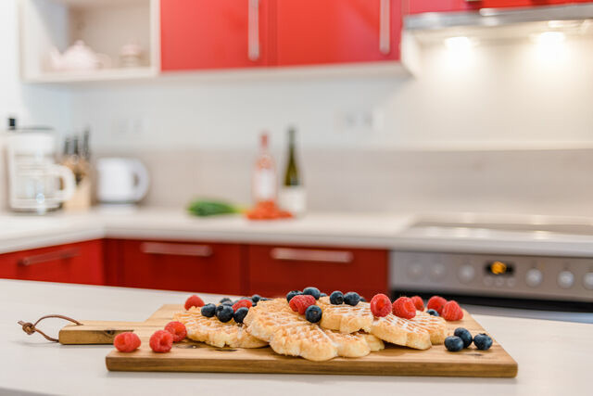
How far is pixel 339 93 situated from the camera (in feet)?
9.17

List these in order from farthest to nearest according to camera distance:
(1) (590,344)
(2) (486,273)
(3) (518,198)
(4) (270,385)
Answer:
(3) (518,198)
(2) (486,273)
(1) (590,344)
(4) (270,385)

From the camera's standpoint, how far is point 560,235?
6.70ft

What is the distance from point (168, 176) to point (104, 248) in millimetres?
711

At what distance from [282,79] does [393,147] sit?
61 centimetres

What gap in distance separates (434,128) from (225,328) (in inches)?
79.7

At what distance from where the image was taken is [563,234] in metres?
2.12

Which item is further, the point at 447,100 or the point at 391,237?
the point at 447,100

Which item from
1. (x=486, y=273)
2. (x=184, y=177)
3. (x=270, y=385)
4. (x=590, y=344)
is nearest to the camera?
(x=270, y=385)

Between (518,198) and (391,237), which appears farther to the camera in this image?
(518,198)

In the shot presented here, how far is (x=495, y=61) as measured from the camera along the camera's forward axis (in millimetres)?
2584

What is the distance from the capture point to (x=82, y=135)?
126 inches

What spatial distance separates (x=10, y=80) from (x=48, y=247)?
1.04 meters

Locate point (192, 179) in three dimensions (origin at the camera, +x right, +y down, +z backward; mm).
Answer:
(-523, -93, -3035)

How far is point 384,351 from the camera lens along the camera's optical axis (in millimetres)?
804

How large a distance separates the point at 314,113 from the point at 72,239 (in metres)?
1.22

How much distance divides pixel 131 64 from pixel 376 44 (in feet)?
3.95

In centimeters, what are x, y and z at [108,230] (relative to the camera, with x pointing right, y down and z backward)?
(-75, 13, -242)

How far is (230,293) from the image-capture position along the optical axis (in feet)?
7.64

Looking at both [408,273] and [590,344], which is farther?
[408,273]

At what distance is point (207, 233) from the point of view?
229 cm

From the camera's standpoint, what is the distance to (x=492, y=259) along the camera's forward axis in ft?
6.58

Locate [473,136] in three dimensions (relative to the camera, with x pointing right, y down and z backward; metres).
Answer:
(0.77, -0.27, -2.63)
